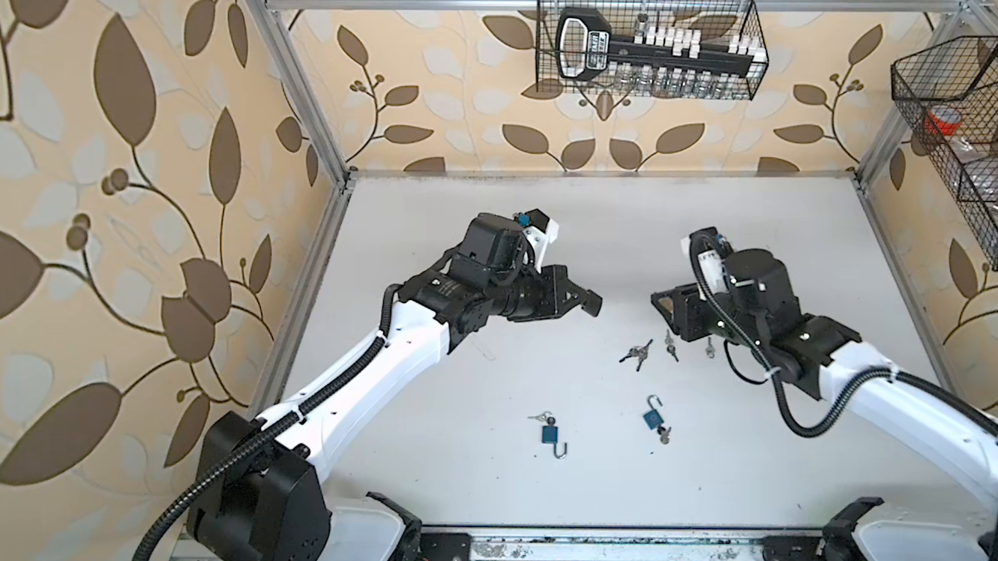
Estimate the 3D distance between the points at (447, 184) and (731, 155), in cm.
63.7
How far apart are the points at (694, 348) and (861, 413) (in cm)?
42.1
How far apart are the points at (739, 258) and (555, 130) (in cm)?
61.9
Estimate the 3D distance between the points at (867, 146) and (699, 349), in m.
0.622
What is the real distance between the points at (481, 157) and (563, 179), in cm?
19.1
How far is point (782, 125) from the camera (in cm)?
116.1
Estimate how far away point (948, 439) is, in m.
0.469
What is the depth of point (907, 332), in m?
0.988
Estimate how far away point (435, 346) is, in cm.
54.8
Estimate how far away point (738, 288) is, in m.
0.638
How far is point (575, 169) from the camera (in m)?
1.266
